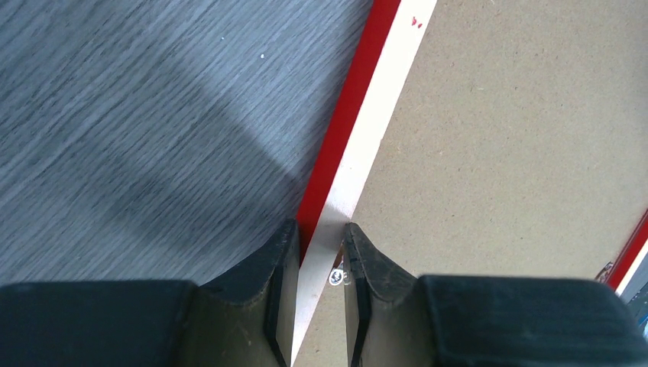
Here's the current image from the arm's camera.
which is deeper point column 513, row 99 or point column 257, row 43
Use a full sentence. Ranking point column 513, row 99 and point column 257, row 43 by depth, the farther comes out as point column 513, row 99.
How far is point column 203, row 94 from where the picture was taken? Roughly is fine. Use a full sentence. Measured from the camera, point column 203, row 94 is 0.12 m away.
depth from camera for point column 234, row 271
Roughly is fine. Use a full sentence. The distance from the camera to point column 234, row 271 comes out to 0.09 m.
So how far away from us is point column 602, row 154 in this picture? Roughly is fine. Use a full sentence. The scene depth at point column 602, row 154 is 0.23 m.
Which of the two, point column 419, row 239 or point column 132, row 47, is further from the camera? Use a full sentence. Of the two, point column 419, row 239 and point column 132, row 47, the farther is point column 419, row 239.
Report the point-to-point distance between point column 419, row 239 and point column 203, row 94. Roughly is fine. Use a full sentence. distance from point column 419, row 239 to point column 203, row 94 is roughly 0.13 m
